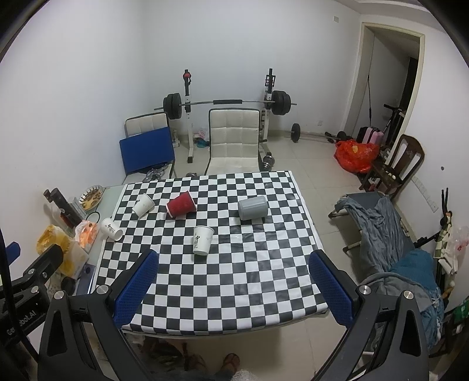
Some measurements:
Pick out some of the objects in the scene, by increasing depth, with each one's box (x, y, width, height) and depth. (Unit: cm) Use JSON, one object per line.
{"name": "white paper cup", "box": [193, 226, 21, 30], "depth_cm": 60.8}
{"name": "white paper cup", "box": [100, 218, 23, 23], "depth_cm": 61.2}
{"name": "gray cup", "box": [238, 195, 30, 25], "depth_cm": 68.3}
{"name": "red cup", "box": [166, 191, 30, 26], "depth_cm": 69.8}
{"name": "white paper cup", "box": [132, 194, 23, 24], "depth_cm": 71.2}
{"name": "white chair", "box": [123, 112, 54, 72], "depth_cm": 133.4}
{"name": "blue board", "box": [120, 127, 55, 48], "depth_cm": 135.1}
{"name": "white chair", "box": [205, 108, 55, 67], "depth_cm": 141.0}
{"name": "barbell", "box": [154, 91, 143, 29], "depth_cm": 189.3}
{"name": "red plastic bag", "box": [334, 140, 45, 33], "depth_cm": 196.9}
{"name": "pink suitcase", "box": [362, 127, 22, 18], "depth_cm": 201.0}

